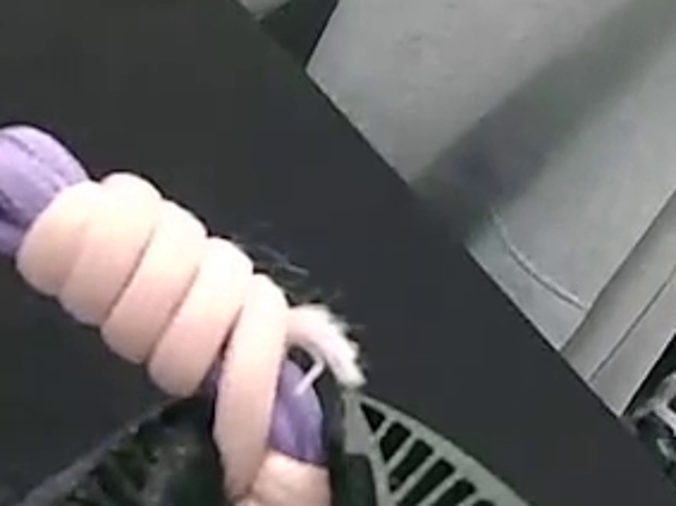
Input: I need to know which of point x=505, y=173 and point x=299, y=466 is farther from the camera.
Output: point x=505, y=173
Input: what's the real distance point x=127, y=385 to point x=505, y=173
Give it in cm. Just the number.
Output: 45.9
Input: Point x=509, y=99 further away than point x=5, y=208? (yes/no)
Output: Yes
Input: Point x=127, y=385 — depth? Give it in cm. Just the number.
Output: 41.1
